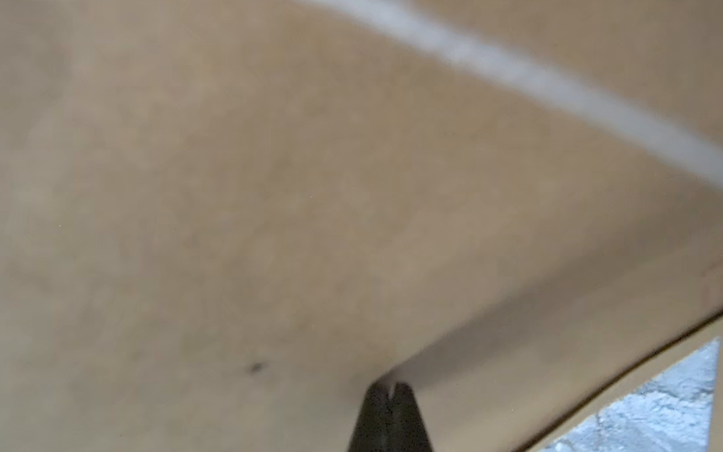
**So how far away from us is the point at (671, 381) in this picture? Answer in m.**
0.297 m

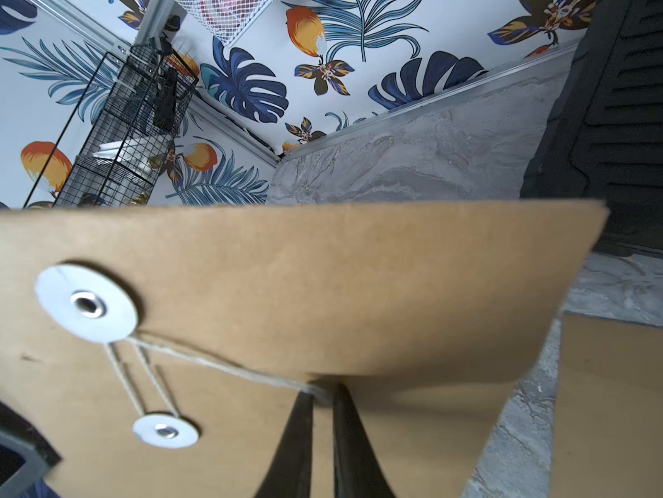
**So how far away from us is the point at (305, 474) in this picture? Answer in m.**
0.068 m

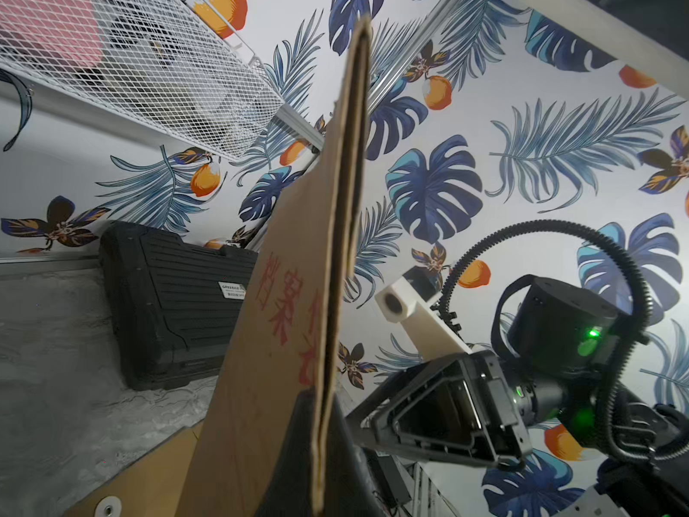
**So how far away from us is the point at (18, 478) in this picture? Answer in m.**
0.259 m

